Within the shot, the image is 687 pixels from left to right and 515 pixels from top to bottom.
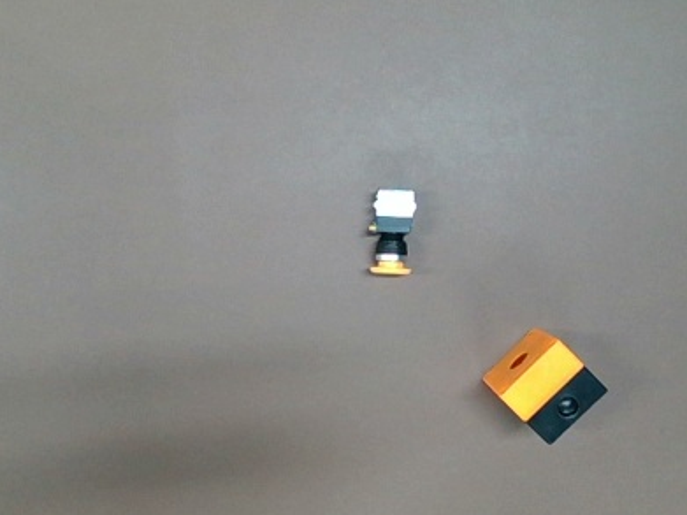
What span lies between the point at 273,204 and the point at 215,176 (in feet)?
0.197

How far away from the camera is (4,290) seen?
2.122 feet

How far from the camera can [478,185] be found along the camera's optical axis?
0.649 meters

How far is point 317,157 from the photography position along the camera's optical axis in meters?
0.646

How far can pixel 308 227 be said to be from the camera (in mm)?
649

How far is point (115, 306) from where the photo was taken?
25.58 inches

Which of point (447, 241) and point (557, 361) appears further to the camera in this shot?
point (447, 241)

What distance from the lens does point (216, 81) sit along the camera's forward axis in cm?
64.0

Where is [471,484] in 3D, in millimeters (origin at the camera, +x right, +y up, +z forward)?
(128, -227, 665)

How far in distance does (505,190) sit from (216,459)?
382 millimetres

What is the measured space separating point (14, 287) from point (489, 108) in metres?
0.480

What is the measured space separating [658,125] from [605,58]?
7.9cm

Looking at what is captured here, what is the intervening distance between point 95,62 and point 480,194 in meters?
0.376

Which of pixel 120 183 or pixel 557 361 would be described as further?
pixel 120 183

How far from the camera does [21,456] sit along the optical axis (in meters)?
0.655

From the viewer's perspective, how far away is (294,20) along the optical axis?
638mm

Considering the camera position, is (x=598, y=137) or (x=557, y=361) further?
(x=598, y=137)

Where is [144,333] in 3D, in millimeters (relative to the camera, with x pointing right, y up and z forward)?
(-193, -74, 651)

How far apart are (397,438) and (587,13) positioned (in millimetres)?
432

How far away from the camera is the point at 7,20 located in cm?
63.4

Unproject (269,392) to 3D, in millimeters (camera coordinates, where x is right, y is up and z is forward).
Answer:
(-72, -133, 656)
